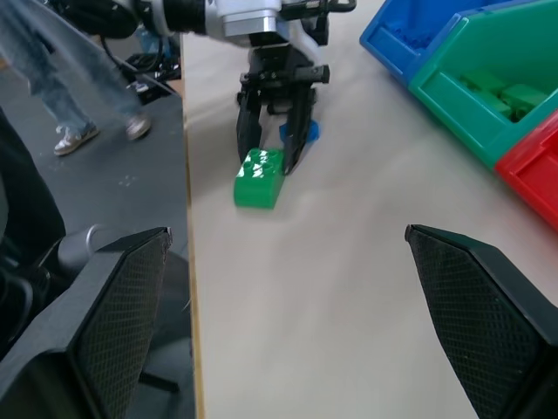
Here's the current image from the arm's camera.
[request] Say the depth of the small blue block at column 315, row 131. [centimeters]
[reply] 30.7cm
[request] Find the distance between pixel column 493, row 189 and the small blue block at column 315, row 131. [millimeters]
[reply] 146mm
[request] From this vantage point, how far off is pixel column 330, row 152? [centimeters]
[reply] 30.2cm
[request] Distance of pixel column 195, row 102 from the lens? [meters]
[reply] 0.400m
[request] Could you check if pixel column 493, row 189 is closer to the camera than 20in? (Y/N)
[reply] Y
